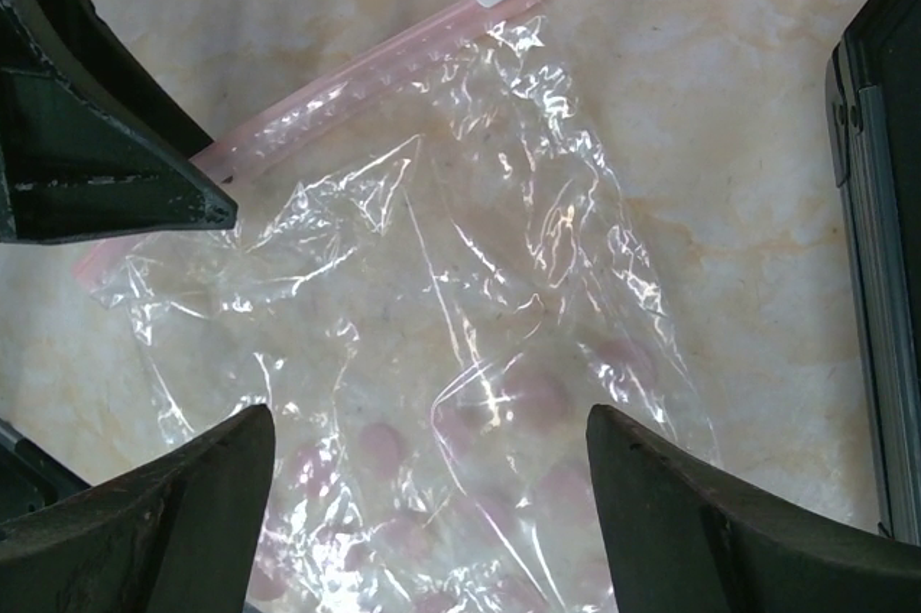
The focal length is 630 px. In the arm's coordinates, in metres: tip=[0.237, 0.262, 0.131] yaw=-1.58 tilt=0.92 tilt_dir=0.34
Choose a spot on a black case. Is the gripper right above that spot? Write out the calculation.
Black case: at (917, 10)
Where the gripper would land: (553, 373)
Error right in the picture ≈ 0.108 m
Error up in the picture ≈ 0.103 m
Picture right, in the arm's axes = (cos(yaw), sin(yaw)) = (cos(-1.58), sin(-1.58)) = (-0.009, -1.000)
Picture up, in the arm's axes = (-sin(yaw), cos(yaw)) = (1.000, -0.009)
Move = error right × picture right + error up × picture up = 0.108 × (-0.009, -1.000) + 0.103 × (1.000, -0.009) = (0.102, -0.109) m
Target = tip + move = (0.237, 0.262) + (0.102, -0.109) = (0.339, 0.153) m
Length of the move = √(0.102² + (-0.109)²) = 0.149 m
Lined up (within 0.02 m)? 0.149 ≥ 0.02, so no
